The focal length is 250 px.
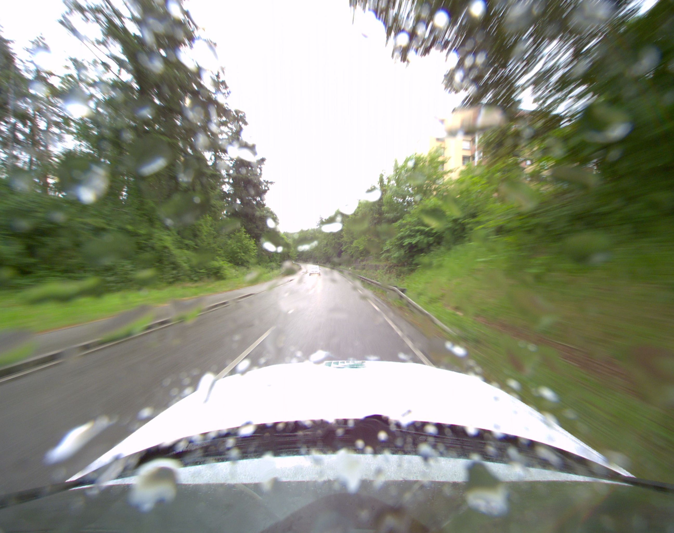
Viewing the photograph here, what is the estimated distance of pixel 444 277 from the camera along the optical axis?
35.2 feet

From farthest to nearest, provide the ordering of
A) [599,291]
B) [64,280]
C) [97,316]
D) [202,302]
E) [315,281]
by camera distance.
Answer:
[315,281]
[64,280]
[202,302]
[97,316]
[599,291]

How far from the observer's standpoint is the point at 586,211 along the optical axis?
22.0 ft

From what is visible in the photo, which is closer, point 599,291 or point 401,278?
point 599,291

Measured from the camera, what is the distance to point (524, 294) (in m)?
6.09

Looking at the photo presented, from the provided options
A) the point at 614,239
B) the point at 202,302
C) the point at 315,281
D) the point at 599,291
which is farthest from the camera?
the point at 315,281

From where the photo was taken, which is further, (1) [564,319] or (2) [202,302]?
(2) [202,302]

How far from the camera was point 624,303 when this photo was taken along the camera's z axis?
4.23m

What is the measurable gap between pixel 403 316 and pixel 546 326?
3300 mm

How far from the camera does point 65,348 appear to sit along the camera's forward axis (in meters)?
4.65

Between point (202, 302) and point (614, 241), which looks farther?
point (202, 302)

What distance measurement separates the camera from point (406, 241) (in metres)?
15.9

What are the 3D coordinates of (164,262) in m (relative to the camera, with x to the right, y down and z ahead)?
(-11.56, -0.18, 16.42)

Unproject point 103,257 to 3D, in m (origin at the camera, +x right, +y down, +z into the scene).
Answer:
(-12.87, -0.38, 13.61)

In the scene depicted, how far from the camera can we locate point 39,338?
16.9 ft

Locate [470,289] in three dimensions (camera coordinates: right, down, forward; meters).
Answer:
(4.13, 0.79, 8.13)

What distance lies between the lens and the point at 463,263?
398 inches

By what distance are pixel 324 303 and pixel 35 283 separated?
12.5 m

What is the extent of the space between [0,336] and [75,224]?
10.4 m

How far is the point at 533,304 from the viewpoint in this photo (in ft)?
18.4

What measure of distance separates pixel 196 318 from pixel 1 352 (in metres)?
3.65

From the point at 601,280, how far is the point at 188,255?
73.9 feet

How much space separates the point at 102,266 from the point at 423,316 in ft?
52.7
